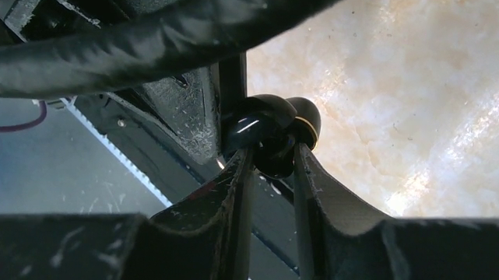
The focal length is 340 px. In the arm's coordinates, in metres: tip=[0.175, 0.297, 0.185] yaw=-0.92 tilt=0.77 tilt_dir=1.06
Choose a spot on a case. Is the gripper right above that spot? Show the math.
Case: pixel (306, 120)
Spot straight below the gripper: (274, 149)
Error right in the picture ≈ 0.012 m
Error up in the picture ≈ 0.012 m
Picture right, in the arm's axes = (cos(yaw), sin(yaw)) = (cos(-0.92), sin(-0.92)) = (0.606, -0.796)
Picture up, in the arm's axes = (-sin(yaw), cos(yaw)) = (0.796, 0.606)
Move = error right * picture right + error up * picture up = 0.012 * (0.606, -0.796) + 0.012 * (0.796, 0.606) = (0.017, -0.002) m
Target = tip + move = (0.175, 0.297) + (0.017, -0.002) = (0.192, 0.295) m
Length of the move = sqrt(0.017^2 + (-0.002)^2) = 0.017 m
Lined up (within 0.02 m)? 0.017 < 0.02, so yes
